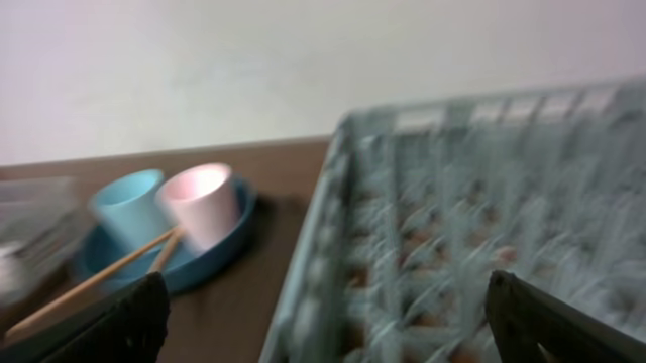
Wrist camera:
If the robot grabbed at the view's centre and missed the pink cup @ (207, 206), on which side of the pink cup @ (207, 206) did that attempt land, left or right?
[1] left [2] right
[2]
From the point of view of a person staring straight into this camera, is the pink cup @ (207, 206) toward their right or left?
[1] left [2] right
[2]
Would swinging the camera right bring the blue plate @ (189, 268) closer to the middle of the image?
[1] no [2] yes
[1]
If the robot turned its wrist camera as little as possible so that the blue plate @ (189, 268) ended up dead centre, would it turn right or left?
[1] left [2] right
[1]
